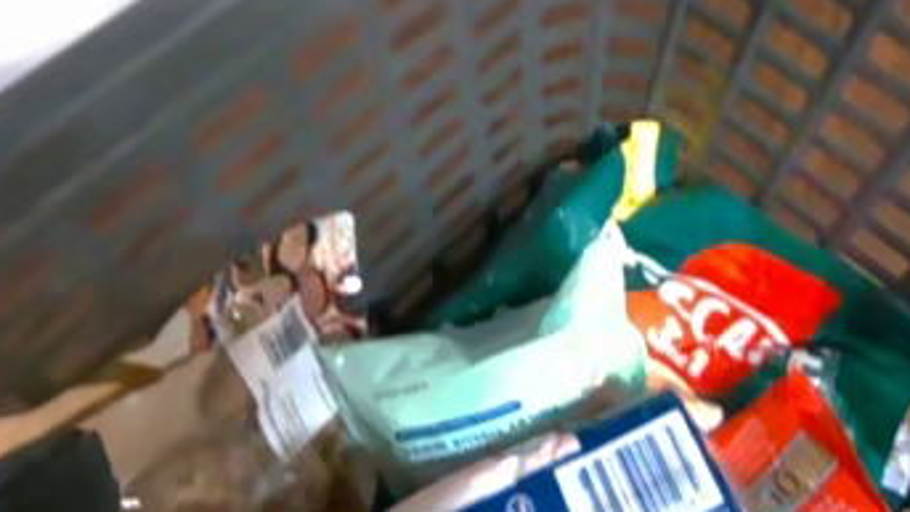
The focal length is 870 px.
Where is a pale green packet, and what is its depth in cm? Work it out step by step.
Position in the image: (449, 391)
Edges: (348, 427), (624, 310)
Size in the image = √((624 - 348)² + (427 - 310)²) = 300 px
Actual size ≈ 10.6 cm
Distance from the camera = focal length × actual size / size in the image = 870 × 10.6 / 300 = 30.7 cm
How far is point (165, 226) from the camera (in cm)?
25.6
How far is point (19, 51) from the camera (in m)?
0.45
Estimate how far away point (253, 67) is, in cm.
24.3
